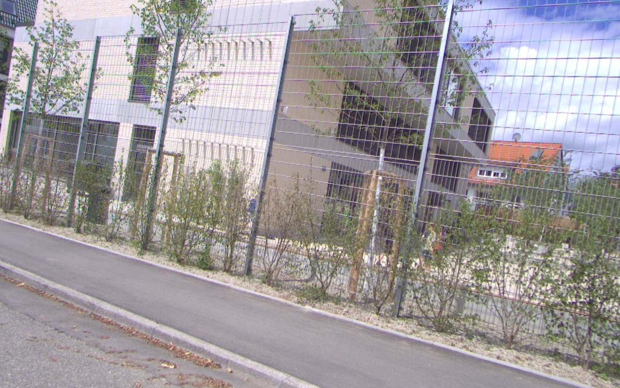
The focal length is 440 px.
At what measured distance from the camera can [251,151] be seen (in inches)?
602

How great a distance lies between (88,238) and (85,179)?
1.14m

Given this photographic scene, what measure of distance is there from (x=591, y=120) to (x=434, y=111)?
1.72 meters

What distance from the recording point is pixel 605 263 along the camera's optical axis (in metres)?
4.48

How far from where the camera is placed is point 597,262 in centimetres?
454

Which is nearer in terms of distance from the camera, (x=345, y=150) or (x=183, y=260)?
(x=183, y=260)

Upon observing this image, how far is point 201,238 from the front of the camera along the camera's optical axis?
301 inches

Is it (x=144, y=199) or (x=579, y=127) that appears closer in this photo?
(x=579, y=127)

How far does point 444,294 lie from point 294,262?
2.21 metres

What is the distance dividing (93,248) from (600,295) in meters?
7.75

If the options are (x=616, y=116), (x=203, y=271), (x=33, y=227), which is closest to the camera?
(x=616, y=116)

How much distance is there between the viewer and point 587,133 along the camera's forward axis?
495cm

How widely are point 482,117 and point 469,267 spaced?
2.31m

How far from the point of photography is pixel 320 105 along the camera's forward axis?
6719 millimetres

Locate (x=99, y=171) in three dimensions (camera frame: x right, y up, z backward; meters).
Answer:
(-4.29, 0.43, -8.96)

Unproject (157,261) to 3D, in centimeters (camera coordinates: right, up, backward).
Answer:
(-262, -111, -750)

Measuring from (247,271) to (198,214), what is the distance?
1.35 metres

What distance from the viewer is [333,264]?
6.32 metres

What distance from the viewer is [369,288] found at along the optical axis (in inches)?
261

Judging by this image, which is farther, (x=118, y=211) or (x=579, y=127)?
(x=118, y=211)

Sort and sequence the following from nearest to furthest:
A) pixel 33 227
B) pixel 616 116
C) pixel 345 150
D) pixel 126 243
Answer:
1. pixel 616 116
2. pixel 126 243
3. pixel 33 227
4. pixel 345 150

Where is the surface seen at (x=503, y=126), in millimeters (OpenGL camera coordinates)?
(2295, 764, -5346)

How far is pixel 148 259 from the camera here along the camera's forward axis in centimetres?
762
